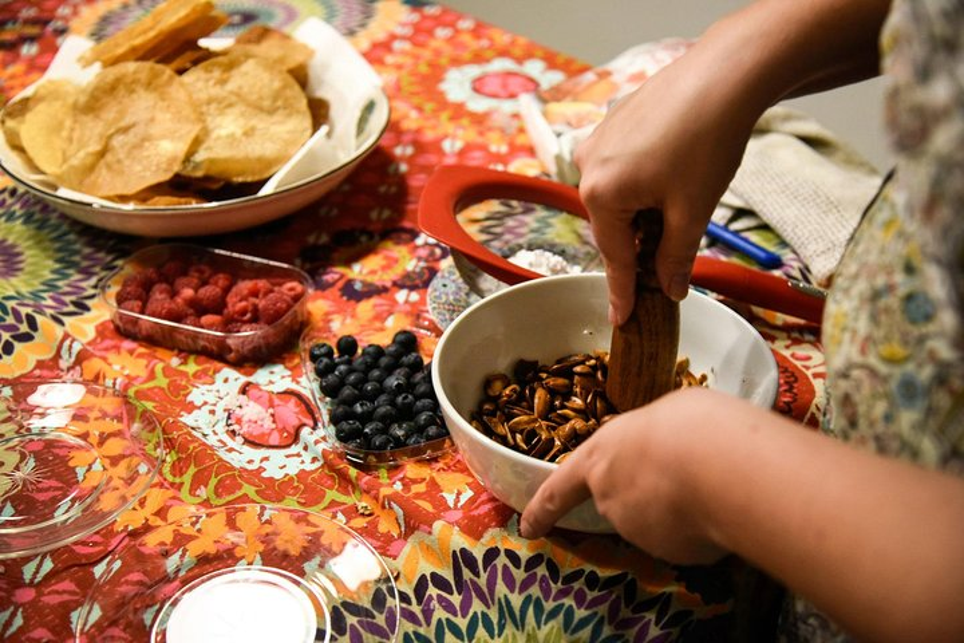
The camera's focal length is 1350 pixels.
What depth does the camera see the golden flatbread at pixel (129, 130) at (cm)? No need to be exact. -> 98 cm
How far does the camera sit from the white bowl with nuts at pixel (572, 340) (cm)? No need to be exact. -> 84 cm
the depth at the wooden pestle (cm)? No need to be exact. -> 74 cm
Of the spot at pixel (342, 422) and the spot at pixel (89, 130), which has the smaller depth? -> the spot at pixel (342, 422)
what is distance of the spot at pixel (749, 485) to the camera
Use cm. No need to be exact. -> 59 cm
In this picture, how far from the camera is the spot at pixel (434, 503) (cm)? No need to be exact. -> 77 cm
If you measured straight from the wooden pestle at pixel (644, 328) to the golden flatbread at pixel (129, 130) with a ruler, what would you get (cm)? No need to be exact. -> 44 cm
